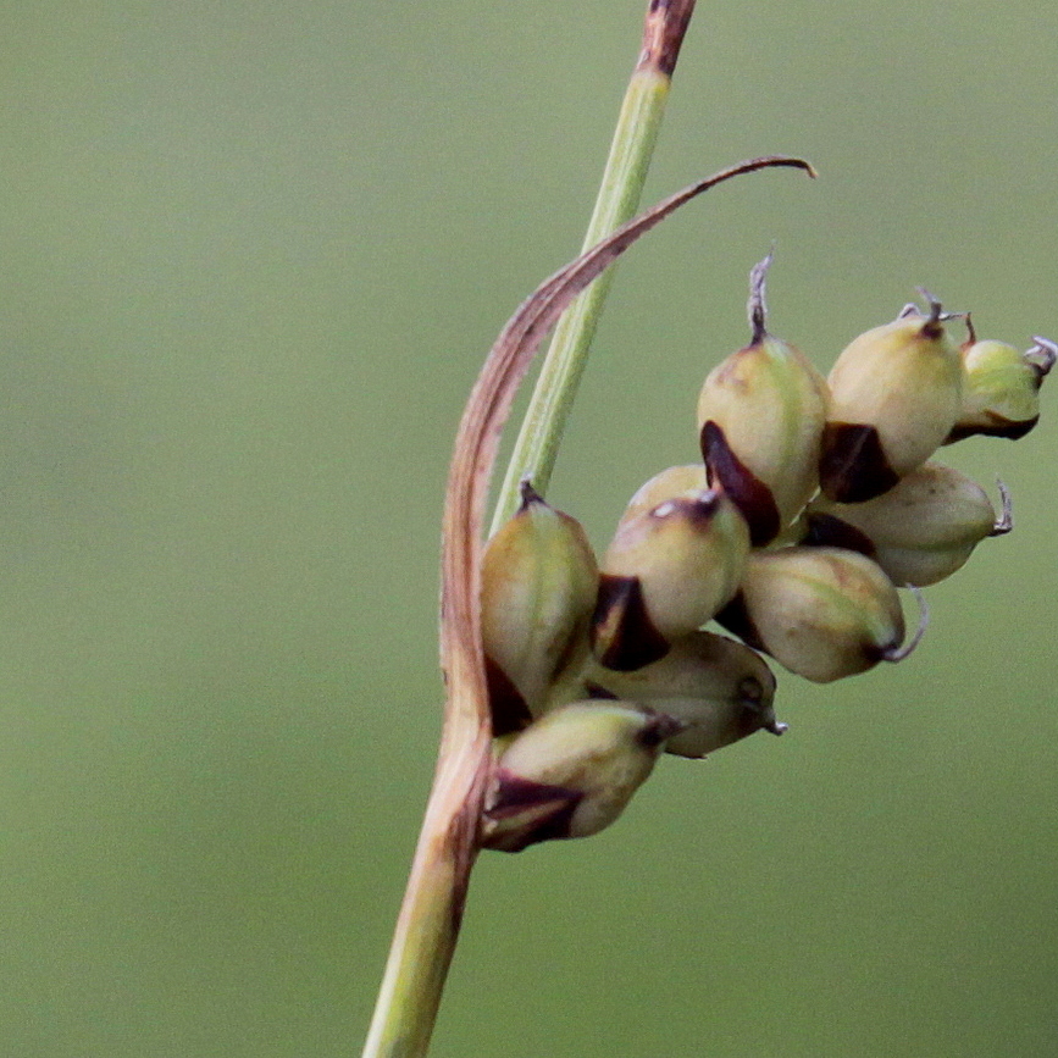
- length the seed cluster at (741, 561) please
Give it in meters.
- 0.013 m
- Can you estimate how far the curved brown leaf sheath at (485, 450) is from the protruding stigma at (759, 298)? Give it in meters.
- 0.007 m
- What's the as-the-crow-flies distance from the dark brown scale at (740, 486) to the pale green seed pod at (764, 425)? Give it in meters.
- 0.001 m
